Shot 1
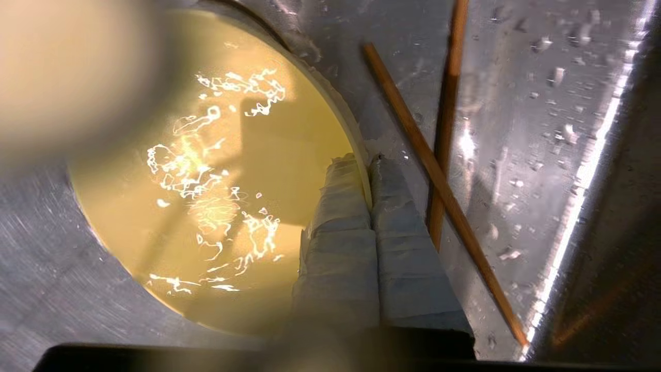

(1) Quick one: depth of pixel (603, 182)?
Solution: roughly 19.8 centimetres
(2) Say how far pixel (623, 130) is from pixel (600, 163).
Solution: roughly 2.1 centimetres
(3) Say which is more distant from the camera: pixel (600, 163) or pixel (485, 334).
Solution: pixel (485, 334)
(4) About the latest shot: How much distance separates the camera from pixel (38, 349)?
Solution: roughly 24.2 centimetres
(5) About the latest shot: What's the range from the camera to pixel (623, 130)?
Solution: roughly 18.6 centimetres
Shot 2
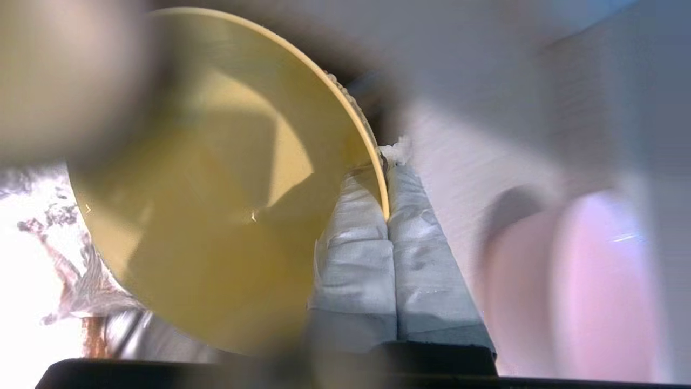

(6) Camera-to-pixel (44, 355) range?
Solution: roughly 24.7 centimetres
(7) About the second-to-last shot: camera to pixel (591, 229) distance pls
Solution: roughly 20.8 centimetres
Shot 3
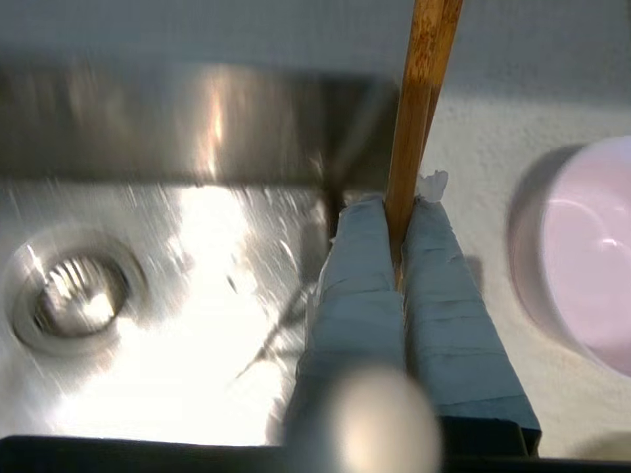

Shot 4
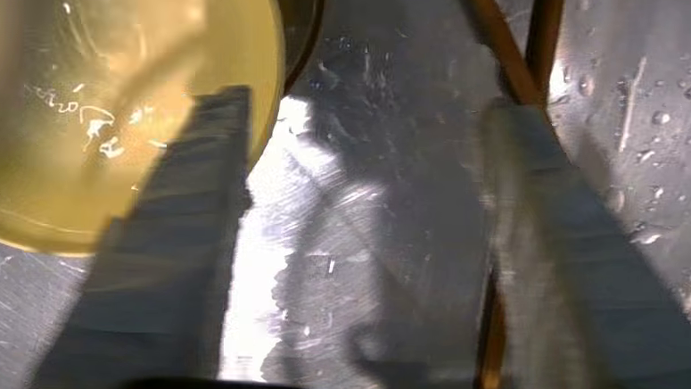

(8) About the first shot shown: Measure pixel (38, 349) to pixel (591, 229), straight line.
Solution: roughly 39.2 centimetres
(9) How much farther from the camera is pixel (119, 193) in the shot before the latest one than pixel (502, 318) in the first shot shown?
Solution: 20.0 centimetres
